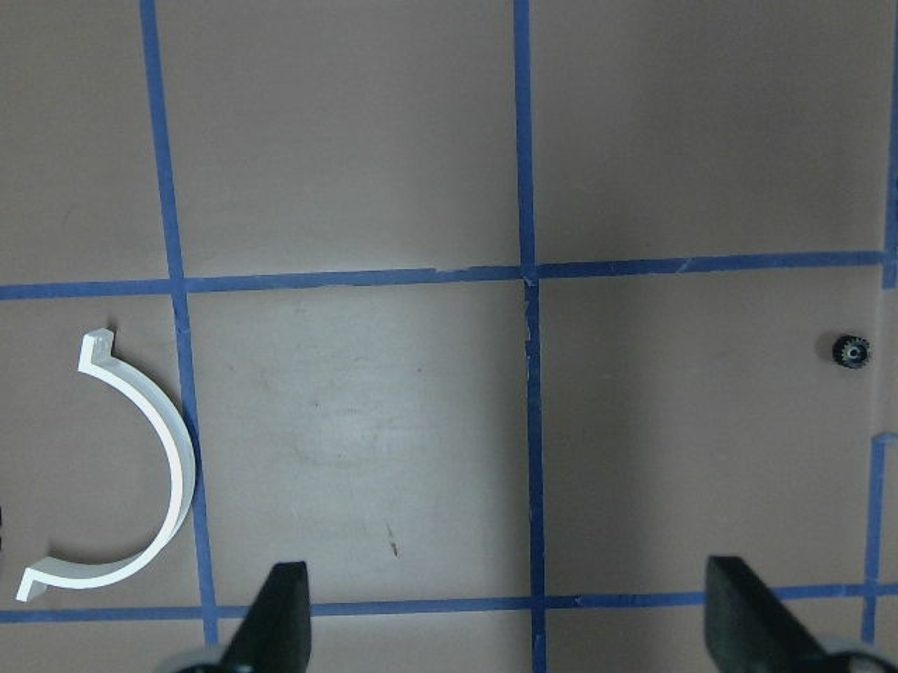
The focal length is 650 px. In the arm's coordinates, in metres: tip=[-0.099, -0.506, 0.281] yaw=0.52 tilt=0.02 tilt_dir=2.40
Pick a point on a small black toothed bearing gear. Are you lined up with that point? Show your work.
Small black toothed bearing gear: at (852, 351)
Going straight down, the gripper lands at: (476, 380)
Error right in the image ≈ 0.254 m
Error up in the image ≈ 0.017 m
Image right, in the arm's axes = (cos(yaw), sin(yaw)) = (cos(0.52), sin(0.52)) = (0.868, 0.497)
Image up, in the arm's axes = (-sin(yaw), cos(yaw)) = (-0.497, 0.868)
Move = error right * image right + error up * image up = 0.254 * (0.868, 0.497) + 0.017 * (-0.497, 0.868) = (0.212, 0.141) m
Goal = tip + move = (-0.099, -0.506) + (0.212, 0.141) = (0.113, -0.365) m
Distance to move = sqrt(0.212^2 + 0.141^2) = 0.255 m
Lined up (within 0.02 m)? 0.255 >= 0.02, so no
